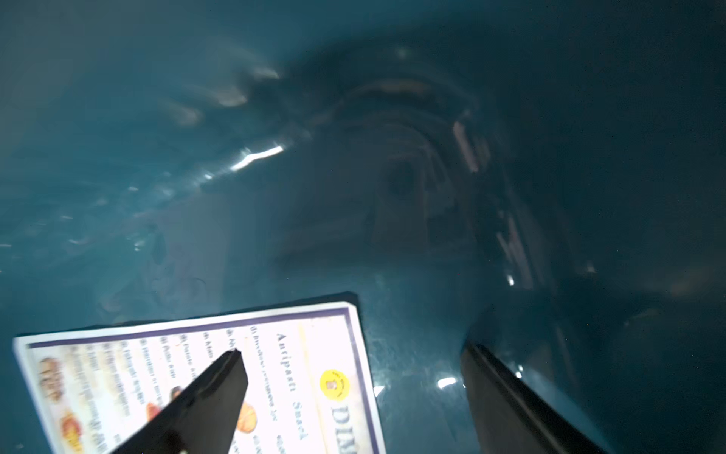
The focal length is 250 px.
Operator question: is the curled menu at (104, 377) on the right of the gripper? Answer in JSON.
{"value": false}
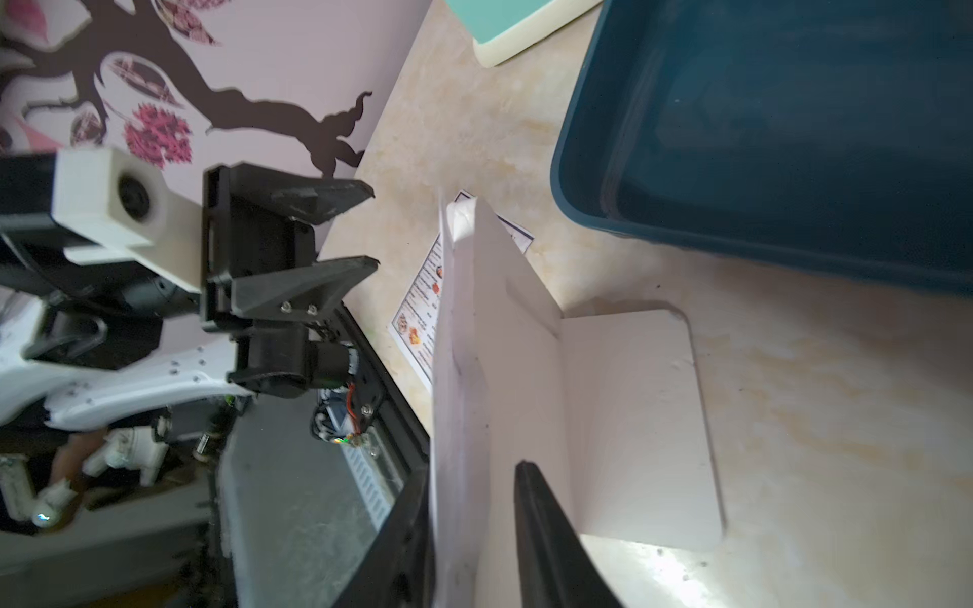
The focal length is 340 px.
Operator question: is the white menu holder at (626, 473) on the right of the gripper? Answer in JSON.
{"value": true}
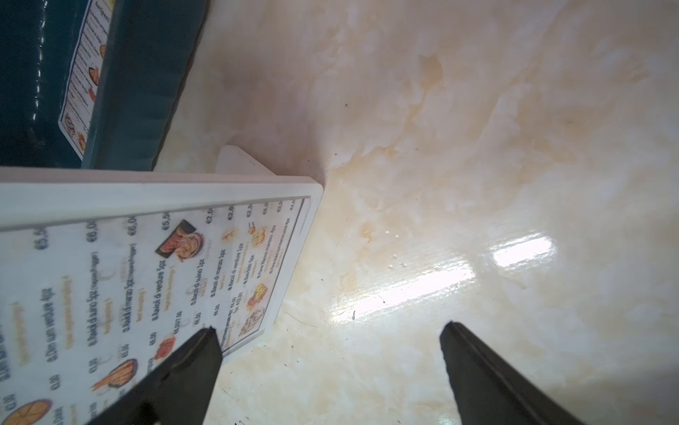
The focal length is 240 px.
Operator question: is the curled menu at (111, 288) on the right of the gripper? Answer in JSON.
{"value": false}
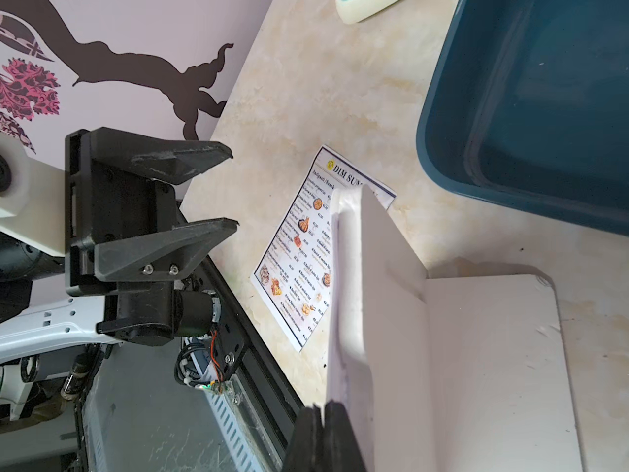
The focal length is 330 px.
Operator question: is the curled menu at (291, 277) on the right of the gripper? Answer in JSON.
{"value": false}
